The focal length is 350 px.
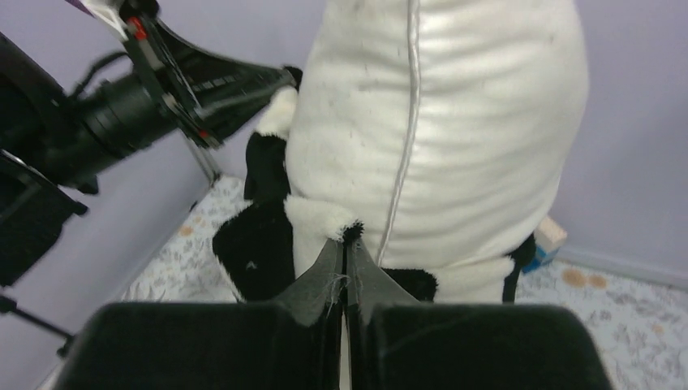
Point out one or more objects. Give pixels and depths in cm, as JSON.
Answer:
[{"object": "pillow", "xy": [438, 122], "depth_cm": 13.3}, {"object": "small block", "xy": [552, 236], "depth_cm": 61.2}]

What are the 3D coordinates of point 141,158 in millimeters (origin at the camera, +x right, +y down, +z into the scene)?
(-466, -93, 789)

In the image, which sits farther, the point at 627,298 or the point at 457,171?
the point at 627,298

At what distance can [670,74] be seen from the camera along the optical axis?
0.422 meters

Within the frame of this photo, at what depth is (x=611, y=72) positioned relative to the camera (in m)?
0.444

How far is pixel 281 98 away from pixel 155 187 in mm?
690

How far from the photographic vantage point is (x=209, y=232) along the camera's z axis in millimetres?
837

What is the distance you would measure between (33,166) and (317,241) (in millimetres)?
252

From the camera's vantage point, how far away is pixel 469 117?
131 mm

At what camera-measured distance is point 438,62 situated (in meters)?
0.125

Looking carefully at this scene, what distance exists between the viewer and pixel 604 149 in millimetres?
518

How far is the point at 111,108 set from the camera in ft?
0.881

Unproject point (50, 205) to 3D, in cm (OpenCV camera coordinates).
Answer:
(-22.2, 0.5, 26.0)

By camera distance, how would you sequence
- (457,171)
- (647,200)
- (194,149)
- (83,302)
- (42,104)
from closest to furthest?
(457,171)
(42,104)
(647,200)
(83,302)
(194,149)

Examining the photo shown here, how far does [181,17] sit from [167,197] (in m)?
0.432

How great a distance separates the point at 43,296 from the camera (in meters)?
0.661

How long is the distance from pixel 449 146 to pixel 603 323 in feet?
2.150

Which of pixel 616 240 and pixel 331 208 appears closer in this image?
pixel 331 208
